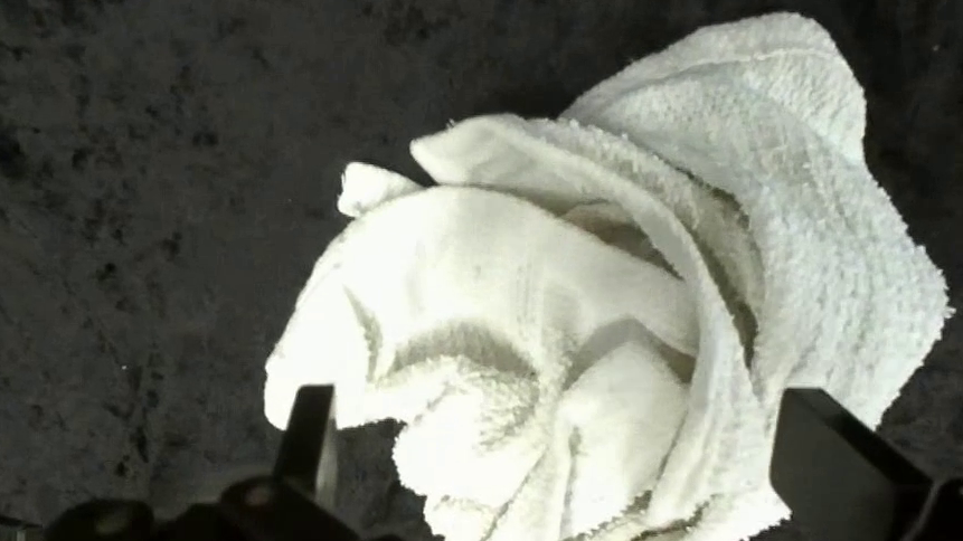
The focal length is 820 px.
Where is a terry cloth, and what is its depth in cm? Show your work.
Location: (558, 287)
Edge pixels: (373, 423), (901, 219)
Apparent size = sqrt((901 - 373)**2 + (423 - 219)**2) = 566 px
Physical size ~ 14.6 cm
Distance from the camera = focal length * physical size / apparent size = 820 * 14.6 / 566 = 21.2 cm
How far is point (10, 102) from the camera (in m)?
0.26
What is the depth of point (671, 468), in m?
0.20
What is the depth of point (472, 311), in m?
0.22
